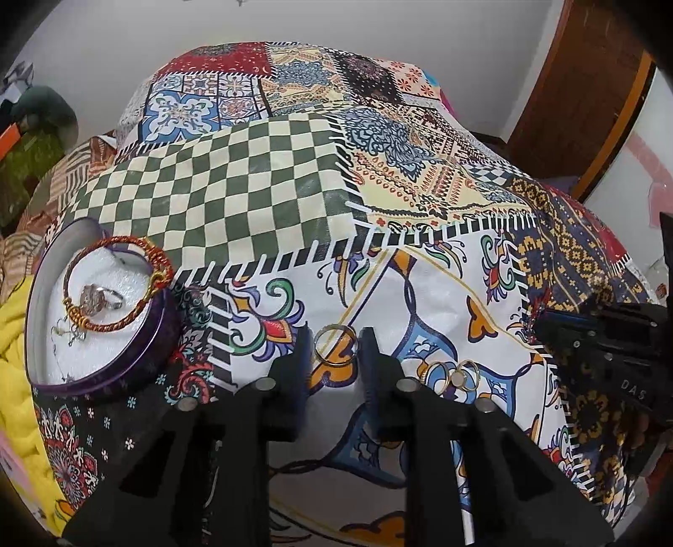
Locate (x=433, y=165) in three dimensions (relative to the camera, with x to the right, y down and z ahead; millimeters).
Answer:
(78, -86, 190)

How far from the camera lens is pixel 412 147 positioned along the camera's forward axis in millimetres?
216

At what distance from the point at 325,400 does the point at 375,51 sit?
1.500 m

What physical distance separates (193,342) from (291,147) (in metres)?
0.131

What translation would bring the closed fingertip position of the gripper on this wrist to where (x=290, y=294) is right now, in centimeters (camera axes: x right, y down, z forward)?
(-2.4, -2.3, 0.1)

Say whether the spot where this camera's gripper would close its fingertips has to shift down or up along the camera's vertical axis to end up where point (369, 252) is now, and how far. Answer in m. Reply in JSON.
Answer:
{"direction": "up", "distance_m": 0.044}

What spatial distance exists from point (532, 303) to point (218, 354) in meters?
0.205

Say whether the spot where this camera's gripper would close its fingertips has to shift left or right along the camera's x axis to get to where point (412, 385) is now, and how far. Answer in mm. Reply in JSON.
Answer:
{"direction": "right", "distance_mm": 24}

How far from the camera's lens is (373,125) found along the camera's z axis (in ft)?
0.608

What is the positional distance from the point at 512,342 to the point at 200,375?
0.590 feet

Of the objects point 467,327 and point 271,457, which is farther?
point 467,327

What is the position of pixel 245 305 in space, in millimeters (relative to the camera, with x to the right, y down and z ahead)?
(-47, 18, 127)

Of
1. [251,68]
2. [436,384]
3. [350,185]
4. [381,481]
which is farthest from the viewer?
[251,68]

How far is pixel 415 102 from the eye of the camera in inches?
19.06

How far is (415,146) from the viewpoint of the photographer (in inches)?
9.21

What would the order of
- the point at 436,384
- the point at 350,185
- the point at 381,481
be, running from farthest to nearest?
the point at 350,185 > the point at 436,384 > the point at 381,481

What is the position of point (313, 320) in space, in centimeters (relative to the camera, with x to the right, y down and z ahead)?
(-1.2, 2.5, 12.6)

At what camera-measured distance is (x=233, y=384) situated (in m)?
0.100

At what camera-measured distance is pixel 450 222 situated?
0.487ft

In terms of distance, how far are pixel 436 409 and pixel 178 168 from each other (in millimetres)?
203

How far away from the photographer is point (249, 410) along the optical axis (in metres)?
0.065

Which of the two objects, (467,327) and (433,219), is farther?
(433,219)

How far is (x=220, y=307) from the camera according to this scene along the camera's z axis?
0.409 ft

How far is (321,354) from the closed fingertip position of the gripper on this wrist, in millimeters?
16

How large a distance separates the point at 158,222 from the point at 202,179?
0.134 ft

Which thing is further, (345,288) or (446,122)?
(446,122)

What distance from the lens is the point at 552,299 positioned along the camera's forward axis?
158 millimetres
